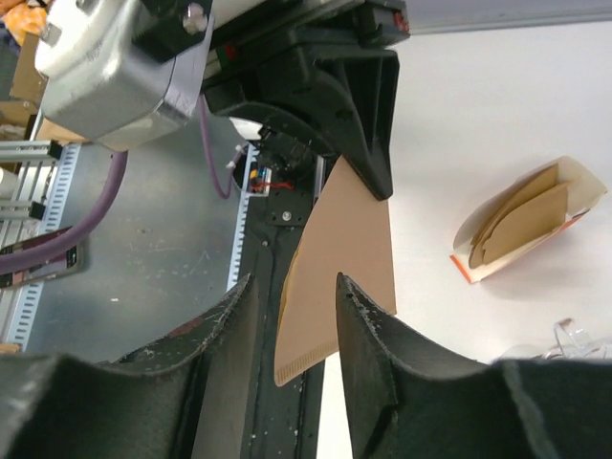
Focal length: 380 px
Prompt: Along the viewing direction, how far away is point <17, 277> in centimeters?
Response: 64.0 centimeters.

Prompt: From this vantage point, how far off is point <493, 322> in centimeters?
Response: 48.0 centimeters.

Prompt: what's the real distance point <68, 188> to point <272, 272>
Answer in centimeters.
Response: 42.9 centimeters.

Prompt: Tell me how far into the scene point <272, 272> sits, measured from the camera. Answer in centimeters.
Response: 55.6 centimeters.

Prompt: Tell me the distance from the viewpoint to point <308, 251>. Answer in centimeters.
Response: 16.6 centimeters.

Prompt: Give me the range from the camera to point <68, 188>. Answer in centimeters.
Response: 68.2 centimeters.

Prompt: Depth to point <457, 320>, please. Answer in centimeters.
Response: 49.0 centimeters.

